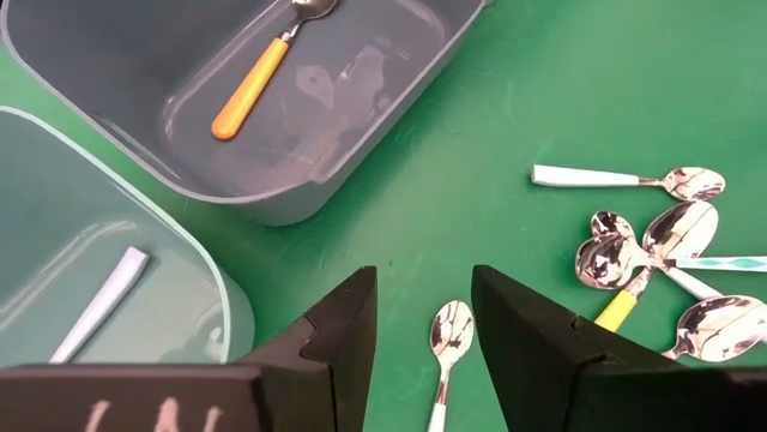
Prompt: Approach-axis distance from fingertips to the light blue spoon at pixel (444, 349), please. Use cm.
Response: 12.6 cm

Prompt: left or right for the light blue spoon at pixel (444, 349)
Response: right

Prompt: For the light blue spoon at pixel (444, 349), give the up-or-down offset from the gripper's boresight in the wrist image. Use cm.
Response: 12.1 cm down

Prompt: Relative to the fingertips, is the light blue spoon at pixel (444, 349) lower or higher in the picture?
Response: lower

